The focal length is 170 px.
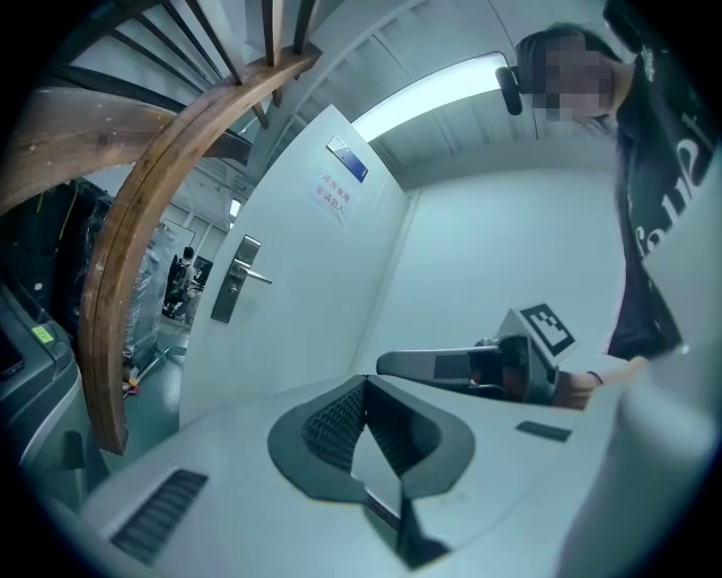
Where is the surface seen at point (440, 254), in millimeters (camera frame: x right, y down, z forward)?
(464, -215, 962)

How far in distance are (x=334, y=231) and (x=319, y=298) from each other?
347mm

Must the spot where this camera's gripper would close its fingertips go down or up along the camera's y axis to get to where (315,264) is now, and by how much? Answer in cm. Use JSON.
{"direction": "up", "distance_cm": 17.5}

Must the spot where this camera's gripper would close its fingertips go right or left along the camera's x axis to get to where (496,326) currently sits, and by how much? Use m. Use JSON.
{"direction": "right", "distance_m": 0.611}

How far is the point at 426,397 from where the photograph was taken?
7.2 centimetres

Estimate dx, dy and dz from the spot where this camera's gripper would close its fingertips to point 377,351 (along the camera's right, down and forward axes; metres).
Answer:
(0.078, 0.323, 0.894)

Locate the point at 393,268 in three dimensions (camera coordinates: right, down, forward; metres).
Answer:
(0.204, -0.151, 1.146)

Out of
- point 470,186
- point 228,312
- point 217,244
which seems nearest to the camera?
point 228,312

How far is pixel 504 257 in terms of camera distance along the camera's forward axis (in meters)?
0.72

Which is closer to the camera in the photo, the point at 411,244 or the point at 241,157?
the point at 411,244

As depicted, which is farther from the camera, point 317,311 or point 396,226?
point 396,226

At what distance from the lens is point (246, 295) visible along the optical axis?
0.59 meters

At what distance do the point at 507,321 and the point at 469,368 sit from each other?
7.7 centimetres

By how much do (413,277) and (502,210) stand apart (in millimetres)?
685

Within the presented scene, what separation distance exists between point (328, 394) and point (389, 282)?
1.07m

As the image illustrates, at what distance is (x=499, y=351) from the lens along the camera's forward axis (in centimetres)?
11.4

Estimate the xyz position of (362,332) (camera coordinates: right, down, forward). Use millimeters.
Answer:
(-4, 279, 1101)

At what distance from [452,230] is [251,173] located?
287.1 centimetres

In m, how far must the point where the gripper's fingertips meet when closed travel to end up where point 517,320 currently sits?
0.13

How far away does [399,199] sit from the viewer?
117.5cm

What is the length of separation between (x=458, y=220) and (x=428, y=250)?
276 mm

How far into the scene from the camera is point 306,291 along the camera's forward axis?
0.78 meters

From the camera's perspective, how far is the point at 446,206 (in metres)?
1.04

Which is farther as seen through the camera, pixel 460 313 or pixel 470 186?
pixel 470 186

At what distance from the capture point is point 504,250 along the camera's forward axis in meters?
0.73

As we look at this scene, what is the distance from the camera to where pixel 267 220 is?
604 mm

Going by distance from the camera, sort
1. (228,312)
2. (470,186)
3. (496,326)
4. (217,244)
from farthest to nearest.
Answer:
1. (217,244)
2. (470,186)
3. (496,326)
4. (228,312)
